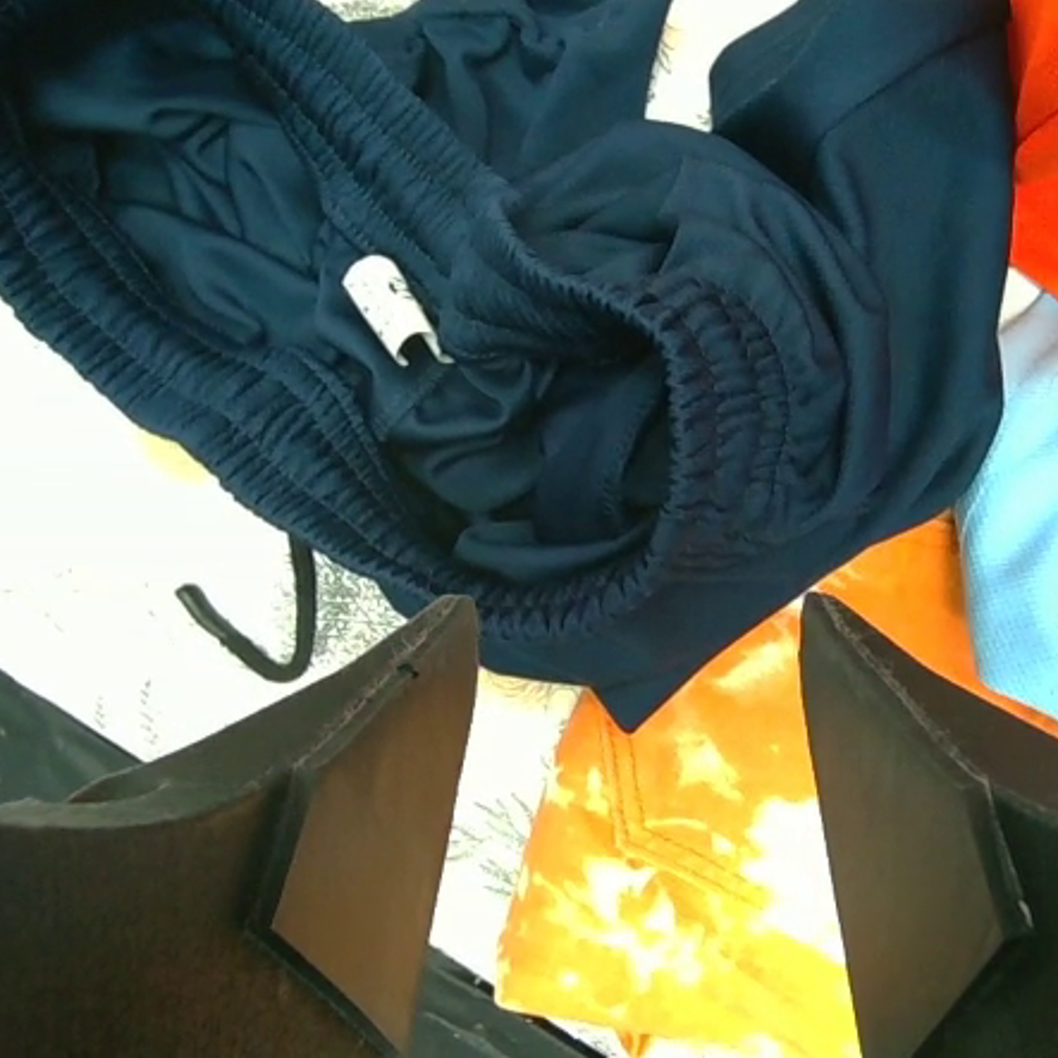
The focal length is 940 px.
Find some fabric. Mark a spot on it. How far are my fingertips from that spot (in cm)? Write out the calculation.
Where the fingertips would meet: at (636, 616), depth: about 14.9 cm
Fabric: at (170, 173), depth: about 29.1 cm
Ahead = object depth - fingertip depth = 29.1 - 14.9 = 14.2 cm
Right of the fingertips: about -14.7 cm
Down from the fingertips: about -12.0 cm
Distance = sqrt(ahead^2 + right^2 + down^2) = sqrt(14.2^2 + (-14.7)^2 + (-12.0)^2) = 23.7 cm
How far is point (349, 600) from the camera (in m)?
0.334
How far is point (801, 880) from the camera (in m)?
0.287
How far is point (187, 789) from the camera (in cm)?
7.2
